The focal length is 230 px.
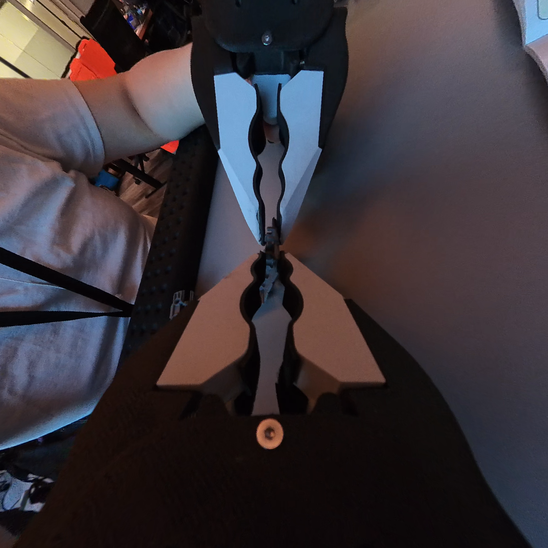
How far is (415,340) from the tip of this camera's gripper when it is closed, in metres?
0.094

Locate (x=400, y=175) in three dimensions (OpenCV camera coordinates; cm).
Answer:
(8.0, -6.2, 14.6)

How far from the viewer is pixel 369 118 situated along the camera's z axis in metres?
0.175

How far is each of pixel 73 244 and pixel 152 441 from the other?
0.327 m

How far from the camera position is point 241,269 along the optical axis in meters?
0.115

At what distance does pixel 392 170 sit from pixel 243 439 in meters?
0.167

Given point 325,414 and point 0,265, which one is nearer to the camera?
point 325,414

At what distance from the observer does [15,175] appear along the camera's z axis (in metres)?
0.257

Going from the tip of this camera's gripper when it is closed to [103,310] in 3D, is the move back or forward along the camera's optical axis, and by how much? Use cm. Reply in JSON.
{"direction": "forward", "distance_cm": 14.1}

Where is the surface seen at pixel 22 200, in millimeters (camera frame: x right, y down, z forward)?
(-278, -81, 254)

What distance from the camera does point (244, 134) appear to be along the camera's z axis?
0.140 m

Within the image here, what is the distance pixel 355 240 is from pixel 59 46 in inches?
275.36

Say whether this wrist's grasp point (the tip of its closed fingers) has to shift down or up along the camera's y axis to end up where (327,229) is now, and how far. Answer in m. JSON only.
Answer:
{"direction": "up", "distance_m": 0.019}

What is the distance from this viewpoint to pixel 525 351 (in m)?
0.091

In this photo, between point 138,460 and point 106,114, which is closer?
point 138,460

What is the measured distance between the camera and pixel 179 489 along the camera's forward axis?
4.3cm

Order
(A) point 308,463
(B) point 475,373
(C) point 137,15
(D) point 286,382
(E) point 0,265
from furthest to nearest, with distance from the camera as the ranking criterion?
(C) point 137,15
(E) point 0,265
(D) point 286,382
(B) point 475,373
(A) point 308,463

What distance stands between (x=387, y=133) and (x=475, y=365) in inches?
5.98

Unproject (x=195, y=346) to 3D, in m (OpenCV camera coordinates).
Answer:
(-0.026, 0.024, 0.075)

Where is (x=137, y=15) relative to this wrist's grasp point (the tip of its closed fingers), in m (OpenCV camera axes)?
(-1.347, -2.545, 2.123)

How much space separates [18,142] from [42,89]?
0.254 feet

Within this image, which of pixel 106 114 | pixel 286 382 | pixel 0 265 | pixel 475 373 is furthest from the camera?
pixel 106 114

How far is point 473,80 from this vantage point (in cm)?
13.6

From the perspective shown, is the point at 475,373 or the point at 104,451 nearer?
the point at 104,451

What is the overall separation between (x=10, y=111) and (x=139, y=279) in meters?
0.237

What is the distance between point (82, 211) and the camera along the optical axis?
300 mm

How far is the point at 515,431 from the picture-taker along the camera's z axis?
8.6 centimetres
